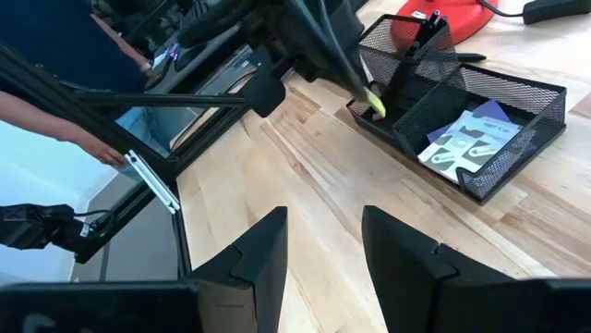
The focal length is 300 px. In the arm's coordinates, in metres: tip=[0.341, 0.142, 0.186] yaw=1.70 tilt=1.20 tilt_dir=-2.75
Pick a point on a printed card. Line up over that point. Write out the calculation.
Printed card: at (471, 139)
Spot straight below the gripper: below the image
Error right in the image ≈ 0.072 m
Error up in the image ≈ 0.168 m
Image right, in the arm's axes = (cos(yaw), sin(yaw)) = (cos(1.70), sin(1.70)) = (-0.129, 0.992)
Image up, in the arm's axes = (-sin(yaw), cos(yaw)) = (-0.992, -0.129)
Move = error right × image right + error up × image up = 0.072 × (-0.129, 0.992) + 0.168 × (-0.992, -0.129) = (-0.176, 0.050) m
Goal = tip + move = (0.341, 0.142) + (-0.176, 0.050) = (0.165, 0.192) m
Distance to move = √((-0.176)² + 0.050²) = 0.183 m
Lined up before moving (within 0.02 m)? 0.183 ≥ 0.02, so no
